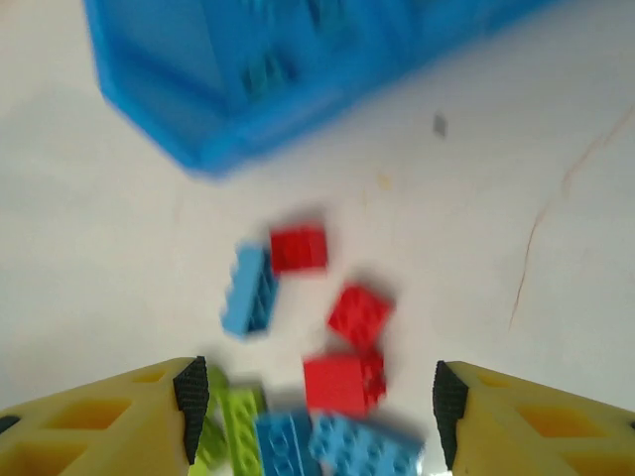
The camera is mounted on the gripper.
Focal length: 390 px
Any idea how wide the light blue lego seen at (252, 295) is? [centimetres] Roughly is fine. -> ~3 cm
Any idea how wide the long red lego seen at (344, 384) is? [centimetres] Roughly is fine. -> ~3 cm
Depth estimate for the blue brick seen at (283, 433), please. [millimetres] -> ~251 mm
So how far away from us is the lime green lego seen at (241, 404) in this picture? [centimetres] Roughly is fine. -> ~28 cm
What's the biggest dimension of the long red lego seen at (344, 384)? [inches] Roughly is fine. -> ~2 in
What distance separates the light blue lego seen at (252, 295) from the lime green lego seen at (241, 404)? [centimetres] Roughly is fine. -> ~9 cm
